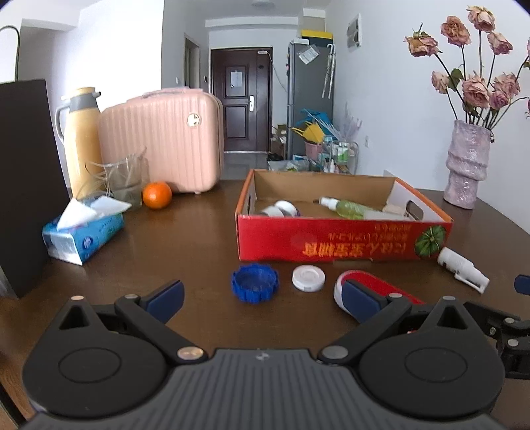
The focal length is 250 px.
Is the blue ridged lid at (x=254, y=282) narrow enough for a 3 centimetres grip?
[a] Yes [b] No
[b] No
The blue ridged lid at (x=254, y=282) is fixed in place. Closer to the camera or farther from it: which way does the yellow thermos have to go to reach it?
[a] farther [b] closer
[b] closer
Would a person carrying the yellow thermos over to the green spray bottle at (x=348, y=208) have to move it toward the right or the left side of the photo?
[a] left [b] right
[b] right
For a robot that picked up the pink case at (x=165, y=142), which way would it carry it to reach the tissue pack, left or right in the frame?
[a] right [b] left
[b] left
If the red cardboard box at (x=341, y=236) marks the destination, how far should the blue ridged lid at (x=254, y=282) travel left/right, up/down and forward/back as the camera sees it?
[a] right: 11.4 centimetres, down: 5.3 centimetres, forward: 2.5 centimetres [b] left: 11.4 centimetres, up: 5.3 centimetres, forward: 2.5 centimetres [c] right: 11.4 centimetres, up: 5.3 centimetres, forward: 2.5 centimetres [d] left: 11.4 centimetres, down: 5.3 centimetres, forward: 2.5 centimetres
[c] right: 11.4 centimetres, up: 5.3 centimetres, forward: 2.5 centimetres
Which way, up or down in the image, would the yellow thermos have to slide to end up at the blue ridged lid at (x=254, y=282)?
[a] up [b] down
[b] down
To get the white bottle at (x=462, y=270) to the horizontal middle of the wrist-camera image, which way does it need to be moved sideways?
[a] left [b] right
[a] left
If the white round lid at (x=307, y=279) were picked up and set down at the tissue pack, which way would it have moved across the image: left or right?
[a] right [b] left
[b] left
